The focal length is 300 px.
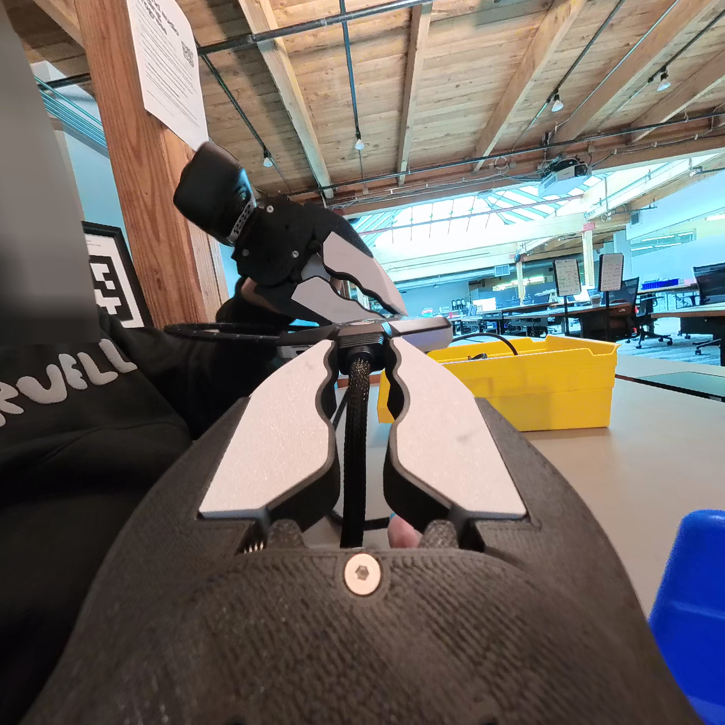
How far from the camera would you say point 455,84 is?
134.31 inches

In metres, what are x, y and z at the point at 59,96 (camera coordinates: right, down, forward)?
(-2.354, -2.067, 2.360)

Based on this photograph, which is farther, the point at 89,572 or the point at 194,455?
the point at 89,572

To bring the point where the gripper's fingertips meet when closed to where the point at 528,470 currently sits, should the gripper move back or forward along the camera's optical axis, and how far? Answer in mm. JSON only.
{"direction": "back", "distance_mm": 73}

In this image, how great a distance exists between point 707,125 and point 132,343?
8034 millimetres

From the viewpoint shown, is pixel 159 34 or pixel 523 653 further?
pixel 159 34

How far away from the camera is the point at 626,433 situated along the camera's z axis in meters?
0.351

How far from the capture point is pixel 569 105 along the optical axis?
13.557 feet

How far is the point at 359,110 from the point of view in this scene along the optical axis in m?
3.624

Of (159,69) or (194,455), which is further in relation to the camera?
(159,69)

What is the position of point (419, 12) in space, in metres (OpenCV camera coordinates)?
(0.438, -2.678, 2.328)

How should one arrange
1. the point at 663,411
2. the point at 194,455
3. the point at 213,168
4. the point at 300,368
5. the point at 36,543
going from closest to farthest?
1. the point at 194,455
2. the point at 300,368
3. the point at 213,168
4. the point at 36,543
5. the point at 663,411

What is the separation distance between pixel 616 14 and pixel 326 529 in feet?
16.195

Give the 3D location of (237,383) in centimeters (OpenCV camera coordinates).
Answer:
(-16.4, 2.7, 39.8)

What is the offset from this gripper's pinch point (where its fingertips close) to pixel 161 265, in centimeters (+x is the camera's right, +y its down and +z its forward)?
(-54.1, -25.3, 67.5)

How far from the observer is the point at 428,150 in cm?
465.6

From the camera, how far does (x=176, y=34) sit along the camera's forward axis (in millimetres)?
880

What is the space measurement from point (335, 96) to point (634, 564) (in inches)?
174.55

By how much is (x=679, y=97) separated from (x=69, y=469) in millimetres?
6879

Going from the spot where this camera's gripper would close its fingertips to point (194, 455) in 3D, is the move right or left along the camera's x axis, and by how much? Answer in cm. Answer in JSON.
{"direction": "left", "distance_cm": 4.1}

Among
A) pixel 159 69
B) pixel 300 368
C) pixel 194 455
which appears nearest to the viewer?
pixel 194 455

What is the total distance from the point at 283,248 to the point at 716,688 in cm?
28.8

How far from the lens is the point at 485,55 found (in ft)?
10.184

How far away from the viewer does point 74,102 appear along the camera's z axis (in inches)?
102.89

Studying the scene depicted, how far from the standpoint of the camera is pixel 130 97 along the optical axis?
0.769 meters

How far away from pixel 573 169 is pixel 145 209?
561.8 cm

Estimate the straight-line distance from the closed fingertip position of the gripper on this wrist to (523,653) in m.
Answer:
0.115
